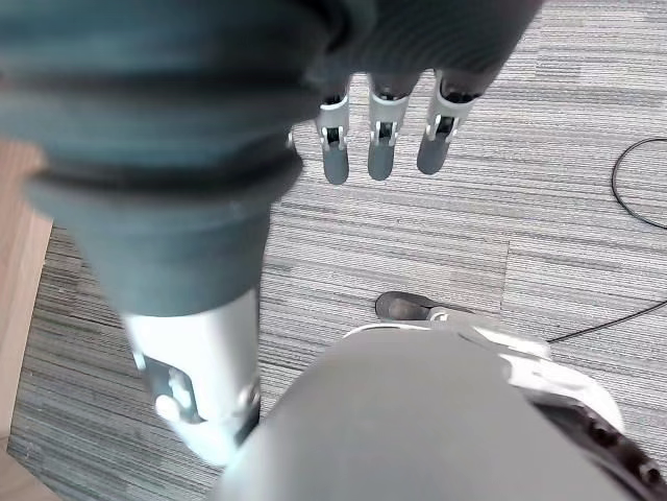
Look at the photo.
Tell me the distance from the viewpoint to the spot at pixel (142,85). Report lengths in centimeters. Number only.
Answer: 4.2
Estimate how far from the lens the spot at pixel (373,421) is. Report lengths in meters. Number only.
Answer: 0.091
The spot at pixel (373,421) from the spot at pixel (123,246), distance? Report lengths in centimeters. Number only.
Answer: 7.5
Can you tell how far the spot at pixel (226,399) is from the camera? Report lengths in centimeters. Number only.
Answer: 7.8
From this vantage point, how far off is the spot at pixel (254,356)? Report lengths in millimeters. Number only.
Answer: 81
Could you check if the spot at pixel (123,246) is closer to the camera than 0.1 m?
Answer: Yes
